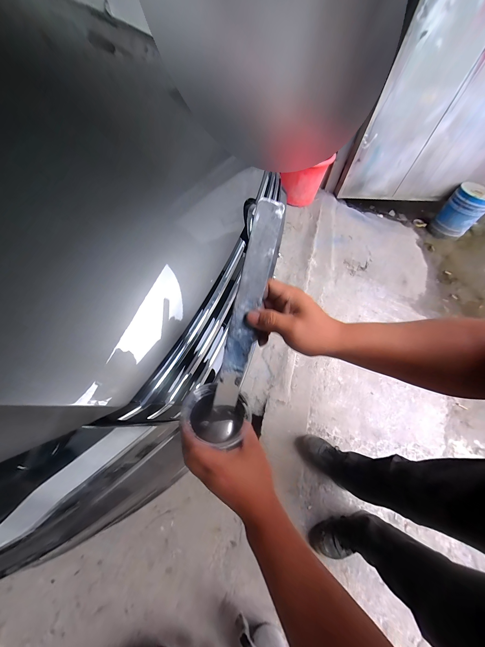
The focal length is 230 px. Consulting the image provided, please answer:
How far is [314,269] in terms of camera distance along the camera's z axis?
152.9 cm

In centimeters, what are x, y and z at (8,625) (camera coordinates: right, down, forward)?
(-70.6, 91.1, 70.3)

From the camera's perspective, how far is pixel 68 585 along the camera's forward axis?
0.75 meters

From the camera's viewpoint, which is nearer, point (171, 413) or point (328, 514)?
point (171, 413)

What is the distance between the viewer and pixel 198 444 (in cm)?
28.7

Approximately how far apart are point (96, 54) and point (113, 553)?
2320mm

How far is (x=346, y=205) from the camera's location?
220.9 cm

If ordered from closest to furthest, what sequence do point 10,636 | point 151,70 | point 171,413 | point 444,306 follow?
point 171,413
point 10,636
point 151,70
point 444,306

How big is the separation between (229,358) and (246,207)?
16.23 inches

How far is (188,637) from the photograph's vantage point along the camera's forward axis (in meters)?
0.70

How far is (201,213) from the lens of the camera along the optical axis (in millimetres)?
1524

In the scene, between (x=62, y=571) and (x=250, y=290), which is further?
(x=62, y=571)

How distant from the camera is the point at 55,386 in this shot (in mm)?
1295

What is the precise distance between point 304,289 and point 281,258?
0.34m

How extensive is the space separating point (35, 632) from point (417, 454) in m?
1.51

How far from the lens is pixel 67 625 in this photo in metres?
0.70

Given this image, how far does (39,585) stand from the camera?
74.6 cm

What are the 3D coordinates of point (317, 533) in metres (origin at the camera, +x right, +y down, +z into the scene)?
(0.259, 0.723, 0.803)

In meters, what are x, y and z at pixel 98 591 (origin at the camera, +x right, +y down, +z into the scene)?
(-0.457, 0.853, 0.743)

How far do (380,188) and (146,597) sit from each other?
296.7 cm

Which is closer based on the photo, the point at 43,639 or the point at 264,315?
the point at 264,315

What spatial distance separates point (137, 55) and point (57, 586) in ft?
7.30

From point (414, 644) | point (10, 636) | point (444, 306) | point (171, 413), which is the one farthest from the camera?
point (444, 306)
